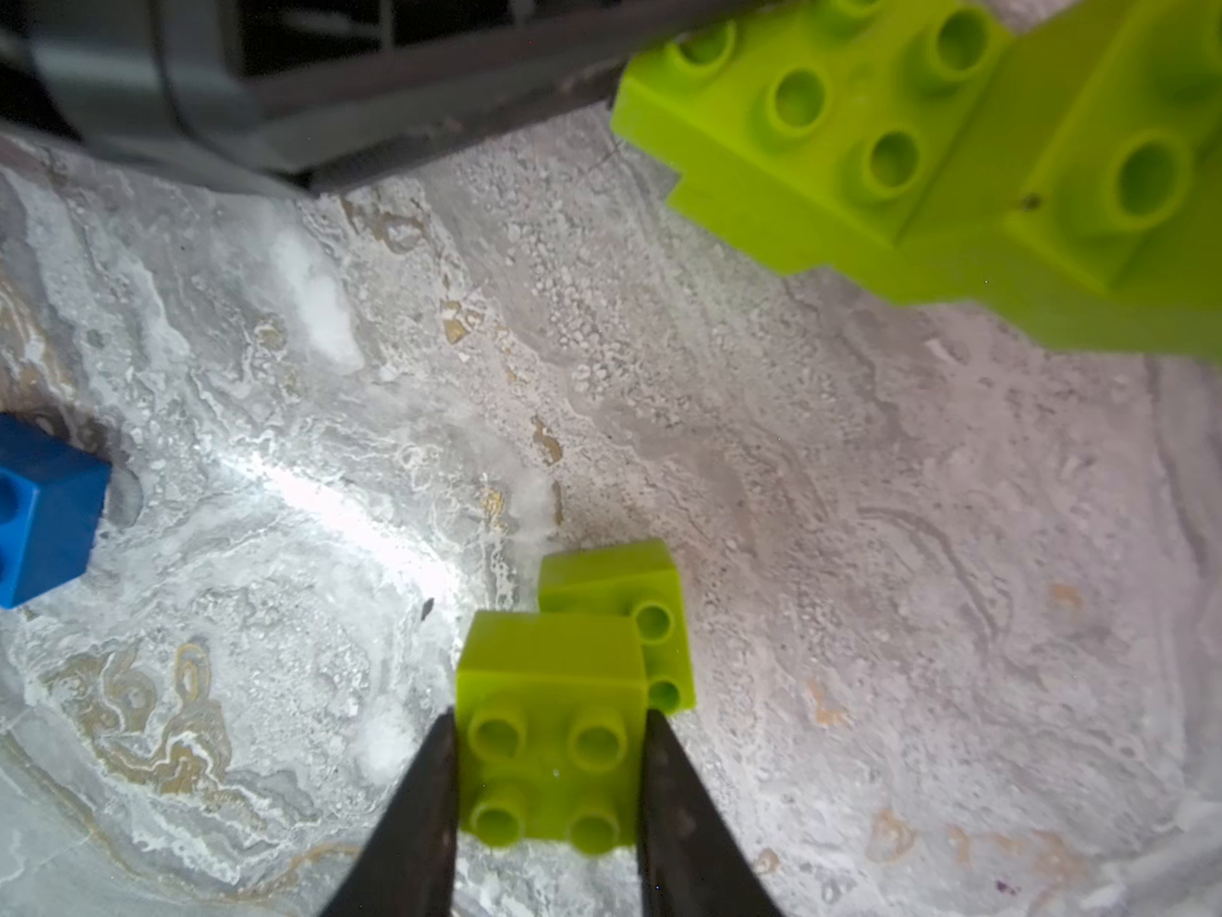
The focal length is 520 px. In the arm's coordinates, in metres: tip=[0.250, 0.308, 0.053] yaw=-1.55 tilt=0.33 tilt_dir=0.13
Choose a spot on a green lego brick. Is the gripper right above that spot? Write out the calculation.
Green lego brick: at (549, 676)
Going straight down, the gripper lands at: (545, 742)
Offset right in the picture ≈ 0.001 m
Offset up in the picture ≈ 0.017 m
Picture right, in the arm's axes = (cos(yaw), sin(yaw)) = (cos(-1.55), sin(-1.55)) = (0.021, -1.000)
Picture up, in the arm's axes = (-sin(yaw), cos(yaw)) = (1.000, 0.021)
Move = offset right × picture right + offset up × picture up = 0.001 × (0.021, -1.000) + 0.017 × (1.000, 0.021) = (0.017, -0.001) m
New position = tip + move = (0.250, 0.308) + (0.017, -0.001) = (0.267, 0.307) m
Distance to move = √(0.017² + (-0.001)²) = 0.017 m
Lined up (within 0.02 m)? 0.017 < 0.02, so yes
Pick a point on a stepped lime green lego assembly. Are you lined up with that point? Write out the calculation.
Stepped lime green lego assembly: at (1042, 173)
Going straight down, the gripper lands at: (545, 742)
Offset right in the picture ≈ 0.058 m
Offset up in the picture ≈ 0.085 m
Picture right, in the arm's axes = (cos(yaw), sin(yaw)) = (cos(-1.55), sin(-1.55)) = (0.021, -1.000)
Picture up, in the arm's axes = (-sin(yaw), cos(yaw)) = (1.000, 0.021)
Move = offset right × picture right + offset up × picture up = 0.058 × (0.021, -1.000) + 0.085 × (1.000, 0.021) = (0.086, -0.056) m
New position = tip + move = (0.250, 0.308) + (0.086, -0.056) = (0.336, 0.252) m
Distance to move = √(0.086² + (-0.056)²) = 0.103 m
Lined up (within 0.02 m)? 0.103 ≥ 0.02, so no
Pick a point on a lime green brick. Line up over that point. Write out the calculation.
Lime green brick: at (803, 109)
Going straight down, the gripper lands at: (545, 742)
Offset right in the picture ≈ 0.038 m
Offset up in the picture ≈ 0.099 m
Picture right, in the arm's axes = (cos(yaw), sin(yaw)) = (cos(-1.55), sin(-1.55)) = (0.021, -1.000)
Picture up, in the arm's axes = (-sin(yaw), cos(yaw)) = (1.000, 0.021)
Move = offset right × picture right + offset up × picture up = 0.038 × (0.021, -1.000) + 0.099 × (1.000, 0.021) = (0.100, -0.036) m
New position = tip + move = (0.250, 0.308) + (0.100, -0.036) = (0.350, 0.272) m
Distance to move = √(0.100² + (-0.036)²) = 0.106 m
Lined up before moving (within 0.02 m)? 0.106 ≥ 0.02, so no
